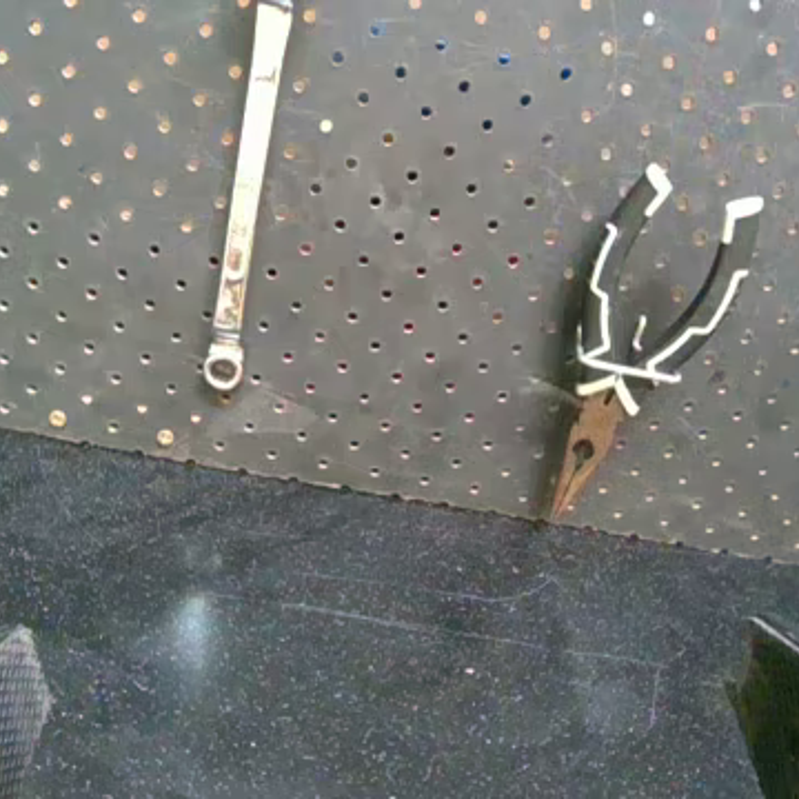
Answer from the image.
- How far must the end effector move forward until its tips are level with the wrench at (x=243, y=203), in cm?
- 23.0 cm
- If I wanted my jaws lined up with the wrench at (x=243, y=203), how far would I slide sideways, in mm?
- left by 69 mm
